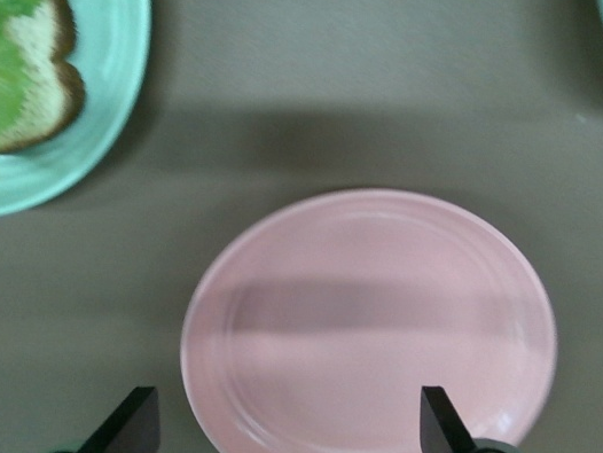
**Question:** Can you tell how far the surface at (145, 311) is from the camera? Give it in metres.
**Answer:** 0.258 m

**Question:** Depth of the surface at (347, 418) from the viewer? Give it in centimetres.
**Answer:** 26.7 cm

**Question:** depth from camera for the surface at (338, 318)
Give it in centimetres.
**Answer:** 25.1 cm

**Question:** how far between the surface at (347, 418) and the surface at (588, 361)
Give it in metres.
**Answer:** 0.148 m

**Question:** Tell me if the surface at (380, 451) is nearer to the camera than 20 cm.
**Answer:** No

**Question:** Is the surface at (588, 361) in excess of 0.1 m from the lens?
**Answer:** Yes

